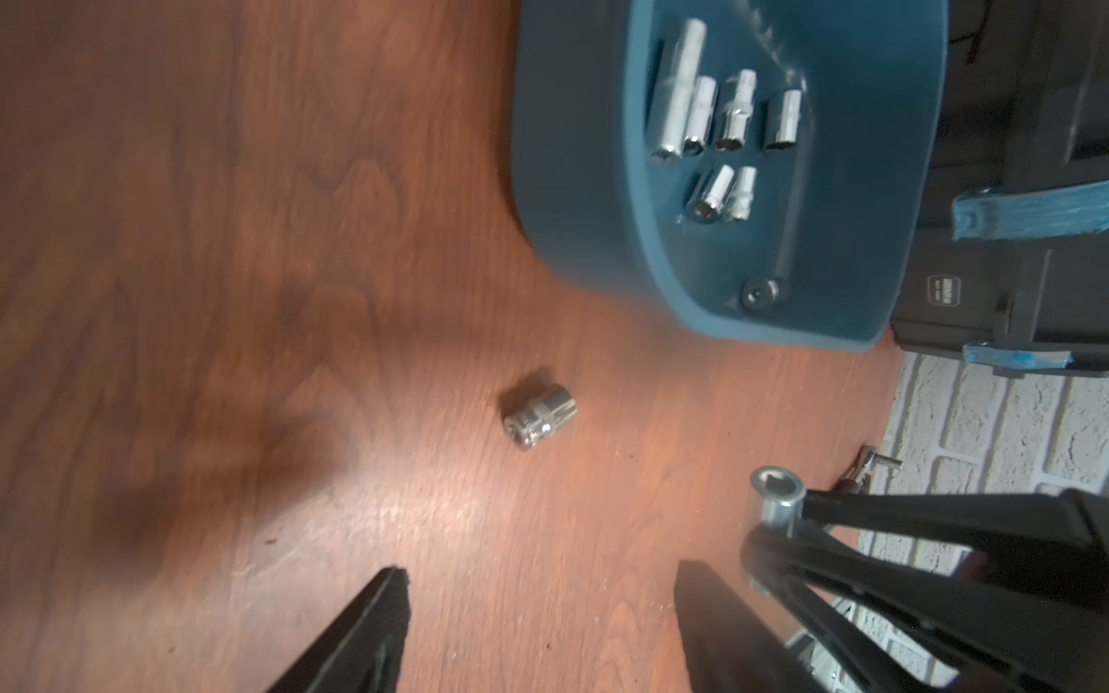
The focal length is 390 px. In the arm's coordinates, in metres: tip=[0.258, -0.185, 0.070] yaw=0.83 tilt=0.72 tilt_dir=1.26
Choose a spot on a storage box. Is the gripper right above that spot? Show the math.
Storage box: pixel (576, 179)
Where the gripper would land: (447, 476)
Error right in the image ~ 0.015 m
Error up in the image ~ 0.089 m
Image right, in the arm's axes = (cos(yaw), sin(yaw)) = (cos(0.83), sin(0.83)) = (0.675, 0.738)
Image up, in the arm's axes = (-sin(yaw), cos(yaw)) = (-0.738, 0.675)
Move = error right * image right + error up * image up = 0.015 * (0.675, 0.738) + 0.089 * (-0.738, 0.675) = (-0.056, 0.071) m
New position = tip + move = (0.258, -0.185) + (-0.056, 0.071) = (0.202, -0.114) m
Distance to move = sqrt((-0.056)**2 + 0.071**2) = 0.090 m
Lined up (within 0.02 m)? 0.090 >= 0.02, so no
